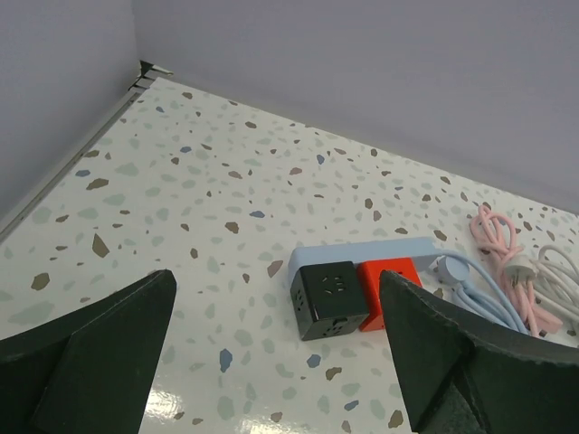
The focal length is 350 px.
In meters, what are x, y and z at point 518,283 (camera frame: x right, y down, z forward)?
(0.272, 0.077, 0.425)

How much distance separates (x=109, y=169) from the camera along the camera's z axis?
1.461 feet

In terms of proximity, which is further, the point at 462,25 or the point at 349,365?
the point at 462,25

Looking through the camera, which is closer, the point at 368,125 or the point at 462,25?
the point at 462,25

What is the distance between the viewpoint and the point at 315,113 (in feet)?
2.002

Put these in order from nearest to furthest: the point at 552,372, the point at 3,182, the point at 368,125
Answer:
the point at 552,372, the point at 3,182, the point at 368,125

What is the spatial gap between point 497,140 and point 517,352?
60.7 centimetres

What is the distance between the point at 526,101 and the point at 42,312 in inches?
26.24

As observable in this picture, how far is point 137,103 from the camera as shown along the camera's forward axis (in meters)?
0.532

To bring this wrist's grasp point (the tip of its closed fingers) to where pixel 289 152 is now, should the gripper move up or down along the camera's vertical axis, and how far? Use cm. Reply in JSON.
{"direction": "up", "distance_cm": 12.8}

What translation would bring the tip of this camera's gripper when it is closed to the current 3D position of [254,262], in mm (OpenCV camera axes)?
(-39, 25, 263)

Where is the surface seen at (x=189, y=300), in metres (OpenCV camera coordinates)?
(-0.110, 0.084, 0.367)

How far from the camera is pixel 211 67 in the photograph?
0.593 metres

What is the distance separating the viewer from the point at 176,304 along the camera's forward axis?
361mm

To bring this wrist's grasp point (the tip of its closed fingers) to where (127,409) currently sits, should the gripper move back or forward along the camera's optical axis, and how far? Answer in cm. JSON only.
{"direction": "back", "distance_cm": 4.3}

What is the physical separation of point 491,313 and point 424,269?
3.57 inches

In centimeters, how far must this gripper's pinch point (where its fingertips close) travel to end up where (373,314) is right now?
23.3

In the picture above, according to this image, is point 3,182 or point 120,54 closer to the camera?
point 3,182

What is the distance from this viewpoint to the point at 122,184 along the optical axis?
435mm

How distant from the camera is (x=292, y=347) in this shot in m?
0.361

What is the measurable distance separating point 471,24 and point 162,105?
1.489 ft

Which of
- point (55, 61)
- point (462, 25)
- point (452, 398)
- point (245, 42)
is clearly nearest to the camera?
point (452, 398)

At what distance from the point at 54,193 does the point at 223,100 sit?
0.955ft

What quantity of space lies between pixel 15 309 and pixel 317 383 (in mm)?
293

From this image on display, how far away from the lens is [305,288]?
1.119ft

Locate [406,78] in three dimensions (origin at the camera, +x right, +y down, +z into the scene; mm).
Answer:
(169, -215, 533)

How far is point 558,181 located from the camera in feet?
1.999
